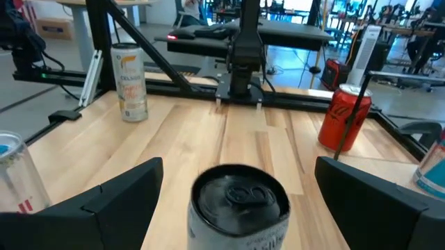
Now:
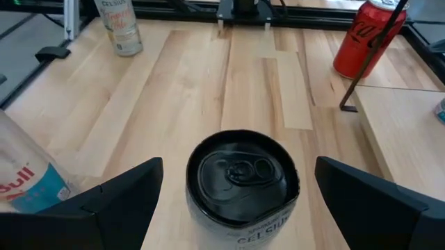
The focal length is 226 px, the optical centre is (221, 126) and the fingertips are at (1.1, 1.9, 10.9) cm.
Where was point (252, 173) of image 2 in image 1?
[248, 196]
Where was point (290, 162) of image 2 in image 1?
[281, 189]
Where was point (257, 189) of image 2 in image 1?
[253, 209]
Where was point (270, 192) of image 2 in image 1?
[265, 211]
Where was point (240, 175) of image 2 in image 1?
[238, 196]
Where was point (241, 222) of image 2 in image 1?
[239, 234]
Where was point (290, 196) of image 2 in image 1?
[283, 213]
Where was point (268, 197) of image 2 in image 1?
[262, 216]
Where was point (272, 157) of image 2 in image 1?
[266, 187]
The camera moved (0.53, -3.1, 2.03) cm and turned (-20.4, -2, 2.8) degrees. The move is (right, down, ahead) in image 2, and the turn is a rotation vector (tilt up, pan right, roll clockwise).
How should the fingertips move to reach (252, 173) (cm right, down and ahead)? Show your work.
Same point in image 1: (248, 196)
Lens distortion: small
Corrected for the turn = (248, 196) rotated by (20.4, 2, -2.8) degrees = (256, 112)
Disparity in y = 112 − 173 = -61 px
Pixels from centre = 112 − 126 = -14 px
Depth = (focal length × move down − pixels from centre × move ahead) / disparity = (226 × (-3.1) − (-14) × 2.03) / (-61) = (-700.6 − (-28.42)) / (-61) = -672.18 / (-61) = 11.0 cm
Right of the camera = (x − centre x) × depth / focal length = (252 − 221) × 11.0 / 226 = 1.5 cm
Down from the camera = (y − centre y) × depth / focal length = (173 − 126) × 11.0 / 226 = 2.3 cm
From the fingertips = (right, down, depth) − fingertips = (1.5, 2.3, 11.0) − (1.1, 1.9, 10.9) = (0.4, 0.4, 0.1) cm
Between the fingers? yes
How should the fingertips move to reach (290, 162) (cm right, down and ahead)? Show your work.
Same point in image 1: (281, 189)
Lens distortion: small
Corrected for the turn = (281, 189) rotated by (20.4, 2, -2.8) degrees = (289, 104)
Disparity in y = 104 − 162 = -58 px
Pixels from centre = 104 − 126 = -22 px
Depth = (focal length × move down − pixels from centre × move ahead) / disparity = (226 × (-3.1) − (-22) × 2.03) / (-58) = (-700.6 − (-44.66)) / (-58) = -655.94 / (-58) = 11.3 cm
Right of the camera = (x − centre x) × depth / focal length = (290 − 221) × 11.3 / 226 = 3.5 cm
Down from the camera = (y − centre y) × depth / focal length = (162 − 126) × 11.3 / 226 = 1.8 cm
From the fingertips = (right, down, depth) − fingertips = (3.5, 1.8, 11.3) − (1.1, 1.9, 10.9) = (2.4, -0.1, 0.4) cm
Between the fingers? maybe
